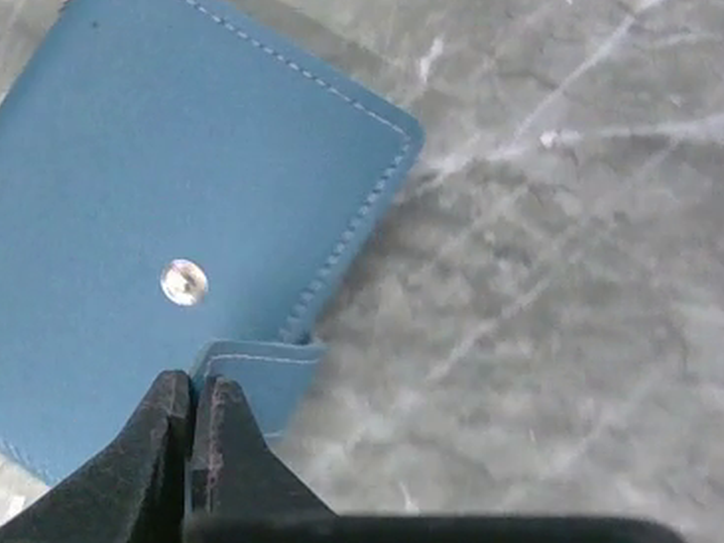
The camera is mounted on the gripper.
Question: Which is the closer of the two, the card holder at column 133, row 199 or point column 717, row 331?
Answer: card holder at column 133, row 199

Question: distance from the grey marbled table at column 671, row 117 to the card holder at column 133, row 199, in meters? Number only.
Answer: 0.116

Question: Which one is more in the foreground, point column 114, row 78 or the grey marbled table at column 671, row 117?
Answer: point column 114, row 78

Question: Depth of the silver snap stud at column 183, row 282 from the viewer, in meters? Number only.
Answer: 0.173

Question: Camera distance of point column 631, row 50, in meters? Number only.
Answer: 0.195

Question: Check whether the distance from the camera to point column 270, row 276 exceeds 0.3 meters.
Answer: no

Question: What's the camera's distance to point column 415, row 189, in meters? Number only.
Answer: 0.192

